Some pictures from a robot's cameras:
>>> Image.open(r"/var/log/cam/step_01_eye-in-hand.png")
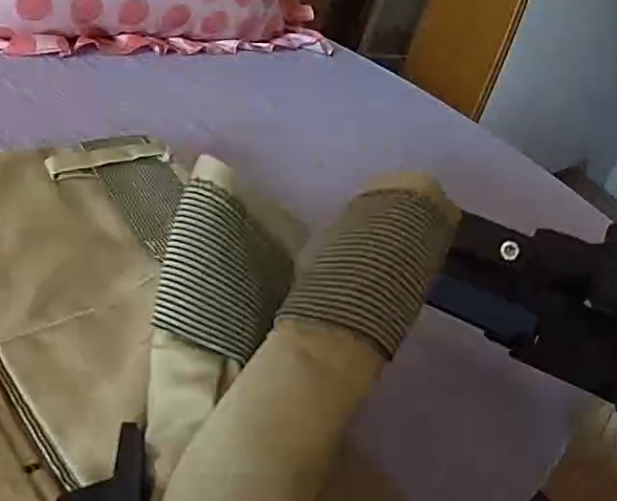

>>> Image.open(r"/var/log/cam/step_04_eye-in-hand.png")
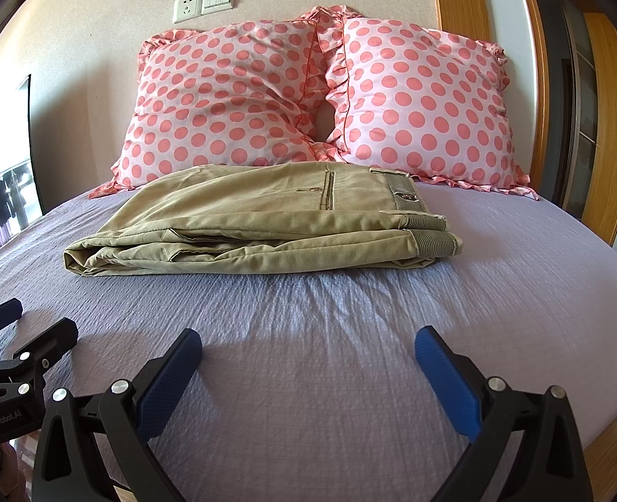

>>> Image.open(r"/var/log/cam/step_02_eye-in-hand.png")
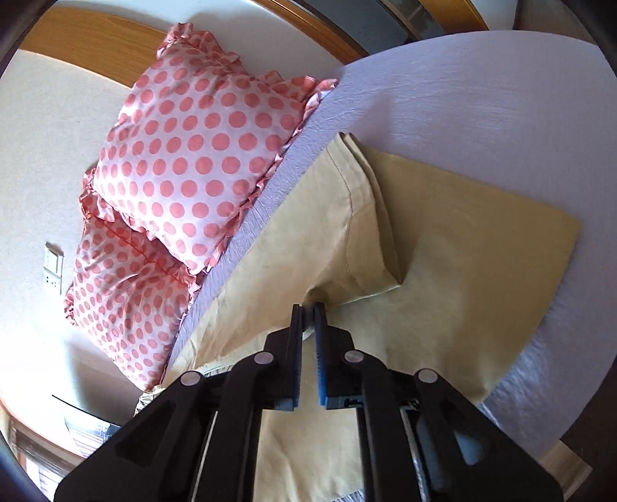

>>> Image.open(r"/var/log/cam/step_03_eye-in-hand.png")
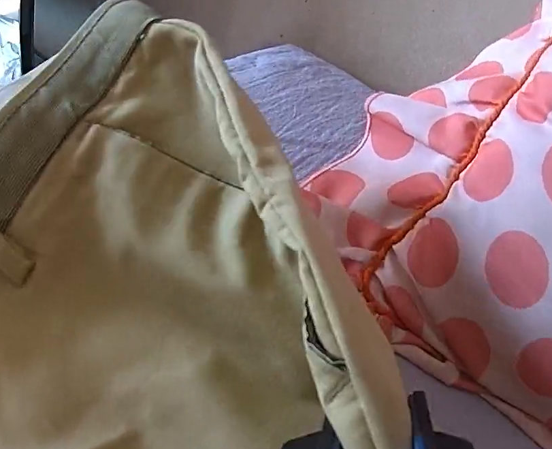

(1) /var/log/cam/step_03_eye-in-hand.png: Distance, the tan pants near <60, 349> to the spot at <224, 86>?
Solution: About 11 cm.
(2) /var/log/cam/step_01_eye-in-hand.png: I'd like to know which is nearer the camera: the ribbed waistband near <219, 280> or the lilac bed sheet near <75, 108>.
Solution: The ribbed waistband.
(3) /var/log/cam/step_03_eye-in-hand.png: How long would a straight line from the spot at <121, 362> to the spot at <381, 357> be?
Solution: Estimated: 9 cm.
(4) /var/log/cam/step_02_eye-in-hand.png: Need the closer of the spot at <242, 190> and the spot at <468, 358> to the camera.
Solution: The spot at <468, 358> sits closer.
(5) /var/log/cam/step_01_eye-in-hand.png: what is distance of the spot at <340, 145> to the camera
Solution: Somewhere near 42 cm.
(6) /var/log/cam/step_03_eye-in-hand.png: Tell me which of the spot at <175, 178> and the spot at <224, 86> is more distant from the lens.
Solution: It's the spot at <175, 178>.
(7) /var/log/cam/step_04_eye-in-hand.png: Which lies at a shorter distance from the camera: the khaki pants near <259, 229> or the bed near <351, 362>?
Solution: I'd say the bed.
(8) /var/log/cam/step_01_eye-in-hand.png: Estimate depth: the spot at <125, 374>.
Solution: 15 cm, roughly.
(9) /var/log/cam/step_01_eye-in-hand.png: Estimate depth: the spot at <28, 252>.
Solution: About 17 cm.
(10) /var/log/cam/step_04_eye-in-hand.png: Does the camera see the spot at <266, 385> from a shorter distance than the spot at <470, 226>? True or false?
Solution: true
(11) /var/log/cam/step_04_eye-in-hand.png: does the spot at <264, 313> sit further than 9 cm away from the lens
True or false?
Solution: true
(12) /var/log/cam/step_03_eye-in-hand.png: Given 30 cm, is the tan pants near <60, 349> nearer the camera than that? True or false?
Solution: true
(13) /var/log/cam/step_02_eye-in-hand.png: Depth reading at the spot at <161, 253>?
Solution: 53 cm or so.
